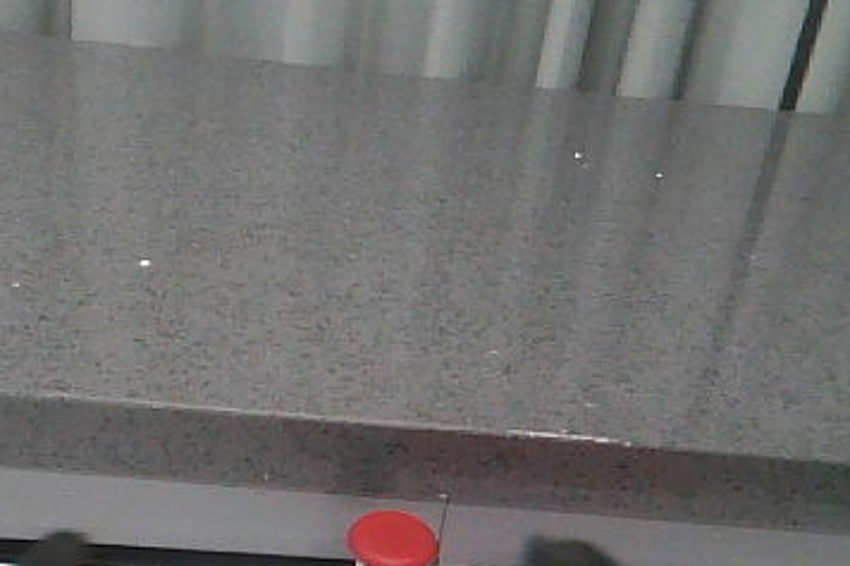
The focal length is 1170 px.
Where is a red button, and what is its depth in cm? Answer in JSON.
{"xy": [390, 543], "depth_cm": 49.2}
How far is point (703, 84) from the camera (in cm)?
116.4
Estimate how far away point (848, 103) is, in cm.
116.7
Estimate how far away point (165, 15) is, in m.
1.119
